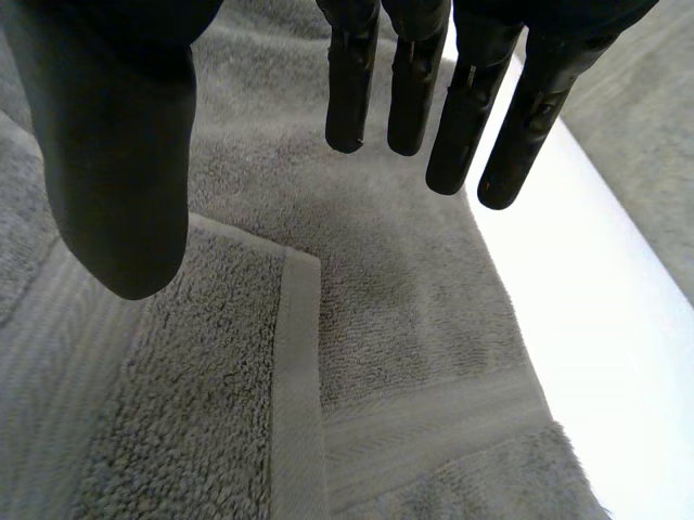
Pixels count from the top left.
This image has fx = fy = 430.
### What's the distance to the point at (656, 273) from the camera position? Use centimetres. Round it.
52 centimetres

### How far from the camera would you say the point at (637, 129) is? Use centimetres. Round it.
54 centimetres

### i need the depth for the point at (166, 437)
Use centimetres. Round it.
15 centimetres

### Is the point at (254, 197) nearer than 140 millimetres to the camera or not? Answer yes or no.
No

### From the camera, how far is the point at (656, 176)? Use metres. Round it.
0.53 metres

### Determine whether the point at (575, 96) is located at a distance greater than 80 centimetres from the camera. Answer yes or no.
No

